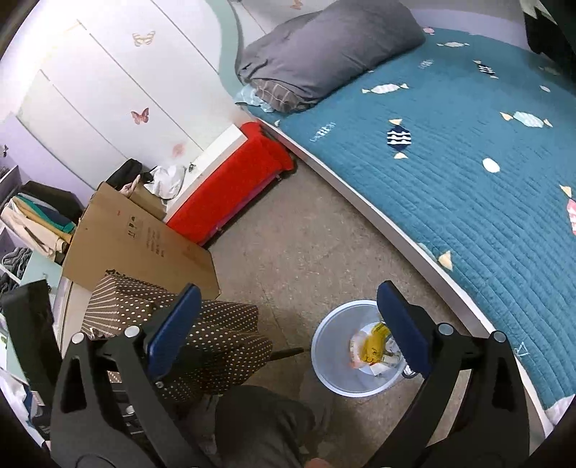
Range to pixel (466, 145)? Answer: The depth is 36.1 cm.
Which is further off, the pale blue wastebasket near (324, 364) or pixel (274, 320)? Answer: Pixel (274, 320) is the farther one.
